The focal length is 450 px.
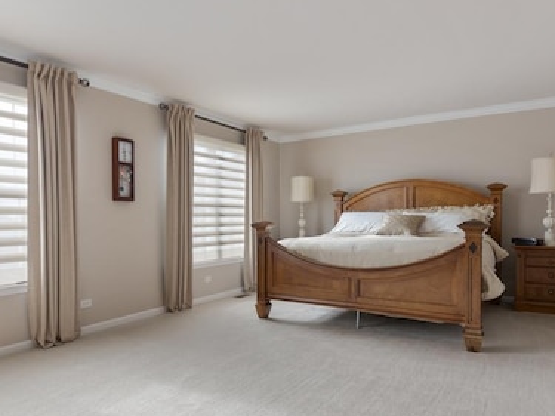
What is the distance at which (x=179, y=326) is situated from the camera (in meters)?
4.25

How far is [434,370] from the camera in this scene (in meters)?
3.22

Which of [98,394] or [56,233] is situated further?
[56,233]

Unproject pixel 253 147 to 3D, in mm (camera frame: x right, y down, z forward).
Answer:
(-362, -843, 6317)

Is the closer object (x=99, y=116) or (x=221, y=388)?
(x=221, y=388)

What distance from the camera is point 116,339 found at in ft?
12.2

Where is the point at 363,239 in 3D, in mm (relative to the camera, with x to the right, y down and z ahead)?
(815, 315, 4543)

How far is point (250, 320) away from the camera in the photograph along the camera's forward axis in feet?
15.0

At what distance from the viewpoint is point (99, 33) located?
10.4ft

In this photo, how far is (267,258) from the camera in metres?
4.73

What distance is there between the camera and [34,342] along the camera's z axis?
11.2 feet

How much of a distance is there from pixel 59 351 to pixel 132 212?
5.29 ft

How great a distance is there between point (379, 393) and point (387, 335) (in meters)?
1.42

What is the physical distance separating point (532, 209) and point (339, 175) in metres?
2.38

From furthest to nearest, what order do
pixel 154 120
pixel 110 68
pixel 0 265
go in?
1. pixel 154 120
2. pixel 110 68
3. pixel 0 265

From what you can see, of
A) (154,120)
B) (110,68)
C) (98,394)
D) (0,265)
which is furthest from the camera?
(154,120)

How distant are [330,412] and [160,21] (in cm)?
270

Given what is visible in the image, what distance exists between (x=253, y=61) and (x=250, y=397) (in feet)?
8.87

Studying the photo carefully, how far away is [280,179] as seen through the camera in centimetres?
730

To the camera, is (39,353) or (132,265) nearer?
(39,353)

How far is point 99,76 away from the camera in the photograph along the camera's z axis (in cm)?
408

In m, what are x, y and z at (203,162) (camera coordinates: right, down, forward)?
(-0.96, -0.58, 5.62)

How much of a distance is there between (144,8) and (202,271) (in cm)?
339
